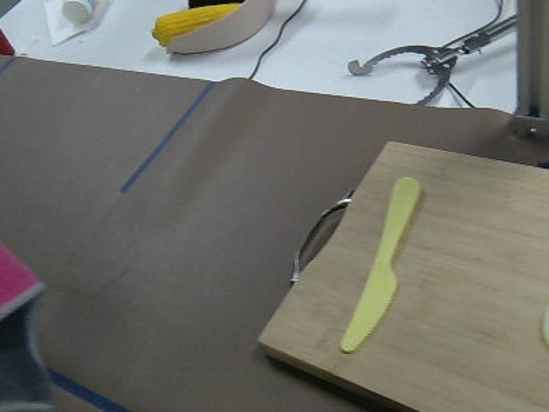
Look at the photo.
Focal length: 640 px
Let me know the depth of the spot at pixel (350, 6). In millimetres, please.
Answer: Roughly 1027 mm.
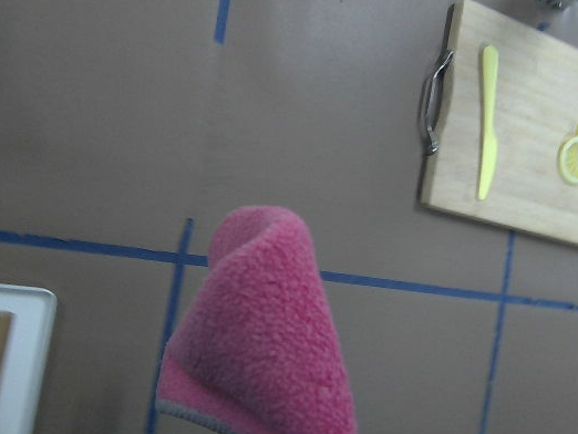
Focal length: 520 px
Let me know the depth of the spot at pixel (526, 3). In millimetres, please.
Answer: Roughly 633 mm.
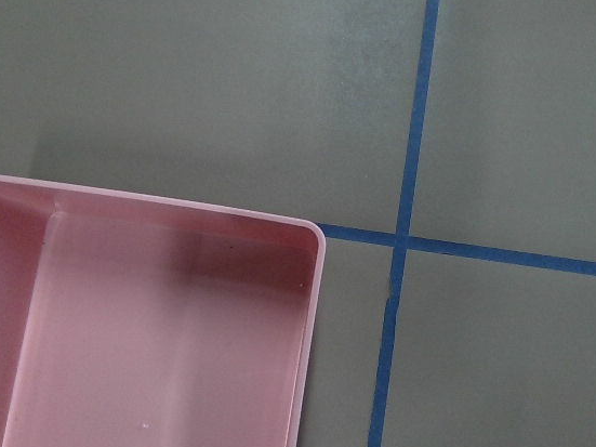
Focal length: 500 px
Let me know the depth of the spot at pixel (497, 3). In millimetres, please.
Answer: Roughly 412 mm.
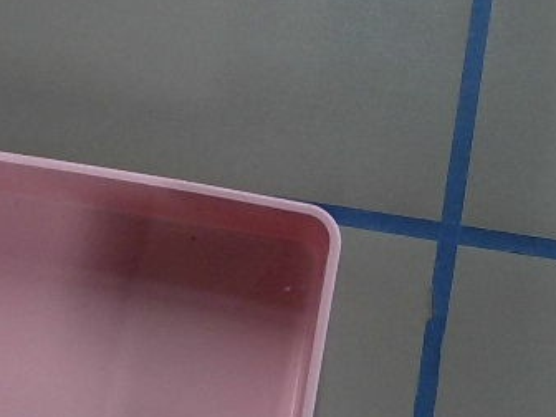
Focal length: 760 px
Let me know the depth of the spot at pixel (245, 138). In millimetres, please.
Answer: Roughly 414 mm.
